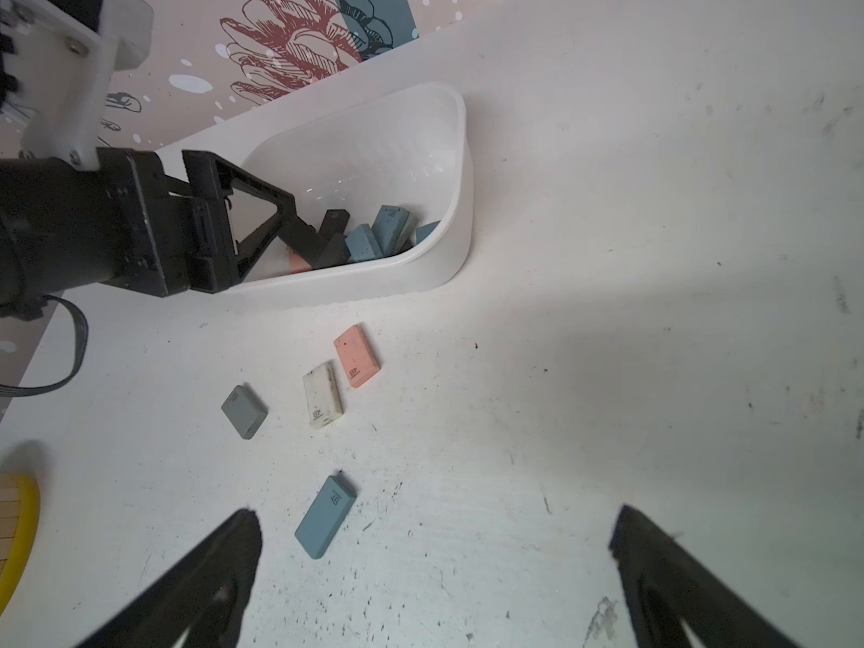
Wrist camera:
**Question:** In a top-to-bottom list of what's in the photo, would the grey eraser at (243, 408) be placed ahead of the blue eraser at (318, 527)?
**Answer:** yes

**Question:** Would the centre of the photo get closer to the grey eraser at (243, 408) if the grey eraser at (243, 408) were nudged slightly rightward?
**Answer:** yes

